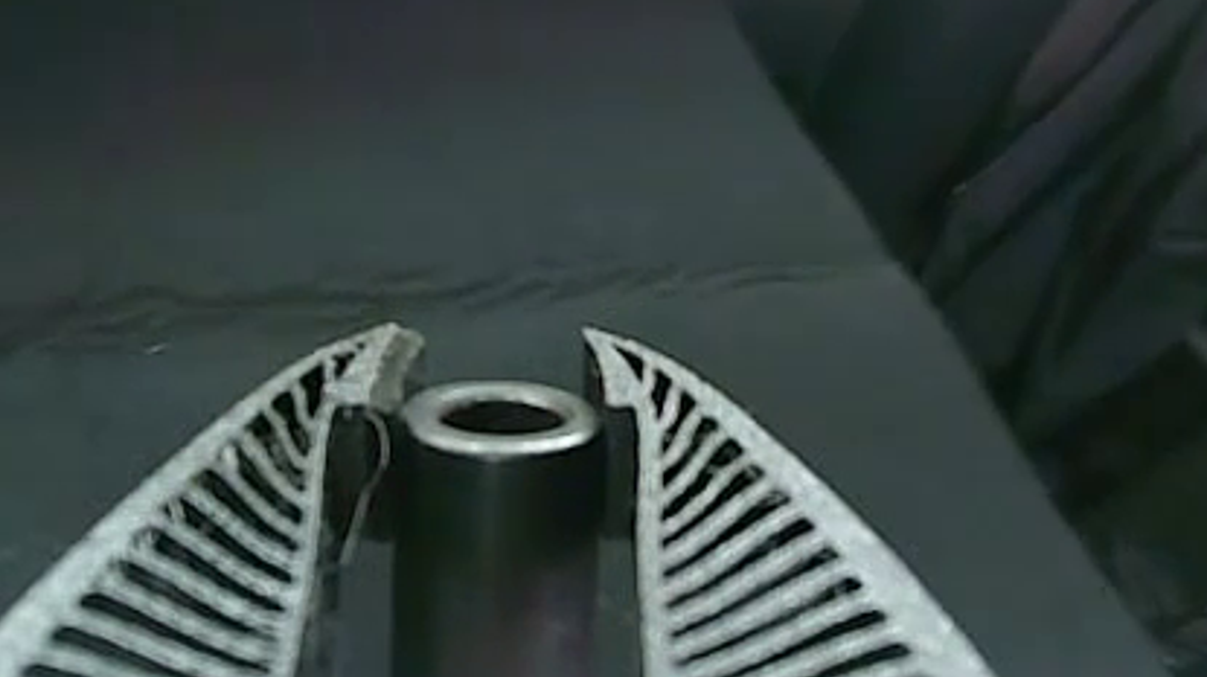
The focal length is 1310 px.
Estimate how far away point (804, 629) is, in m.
0.091
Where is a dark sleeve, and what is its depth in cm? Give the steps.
Position in the image: (492, 634)
Edge pixels: (393, 601), (593, 613)
Apparent size = sqrt((593 - 393)^2 + (613 - 601)^2) = 200 px
Real size ≈ 1.8 cm
Distance from the camera = focal length * real size / apparent size = 1310 * 1.8 / 200 = 11.8 cm
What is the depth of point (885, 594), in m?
0.093
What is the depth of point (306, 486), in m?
0.107
